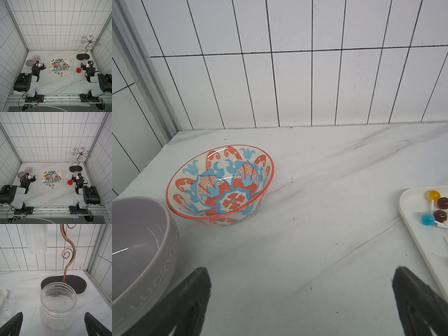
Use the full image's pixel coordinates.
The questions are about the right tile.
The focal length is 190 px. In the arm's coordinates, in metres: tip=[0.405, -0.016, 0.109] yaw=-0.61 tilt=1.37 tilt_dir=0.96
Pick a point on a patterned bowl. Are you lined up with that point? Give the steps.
Patterned bowl: pixel (219, 184)
Going straight down, the gripper lands at: (300, 332)
Gap right in the picture ≈ -0.107 m
Gap up in the picture ≈ 0.147 m
Picture right, in the arm's axes = (cos(yaw), sin(yaw)) = (cos(-0.61), sin(-0.61)) = (0.820, -0.573)
Picture up, in the arm's axes = (-sin(yaw), cos(yaw)) = (0.573, 0.820)
Move = gap right × picture right + gap up × picture up = -0.107 × (0.820, -0.573) + 0.147 × (0.573, 0.820) = (-0.004, 0.182) m
New position = tip + move = (0.405, -0.016) + (-0.004, 0.182) = (0.401, 0.166) m
Length of the move = √((-0.004)² + 0.182²) = 0.182 m
Lined up (within 0.02 m)? 0.182 ≥ 0.02, so no
